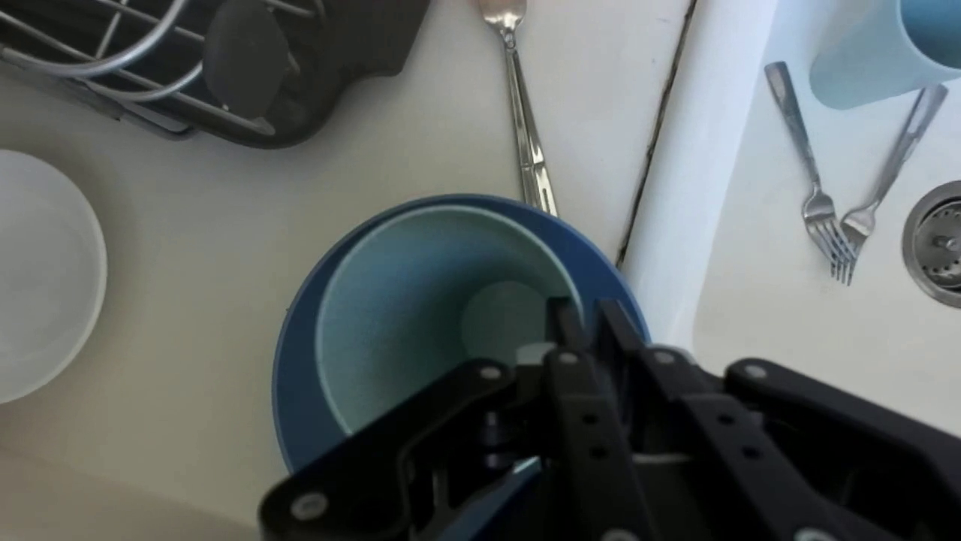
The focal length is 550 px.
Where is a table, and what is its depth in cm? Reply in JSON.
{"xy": [187, 225], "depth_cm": 32.0}
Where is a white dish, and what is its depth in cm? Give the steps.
Position in the image: (45, 278)
Edge pixels: (54, 167), (54, 379)
Apparent size = 379 − 167 = 212 px
True size ≈ 11.4 cm
Distance = focal length × true size ÷ apparent size = 550 × 11.4 ÷ 212 = 29.6 cm
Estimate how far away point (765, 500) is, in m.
0.08
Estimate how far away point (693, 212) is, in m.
0.29
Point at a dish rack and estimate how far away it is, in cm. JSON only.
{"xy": [248, 68], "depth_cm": 20.9}
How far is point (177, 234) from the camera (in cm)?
32.0
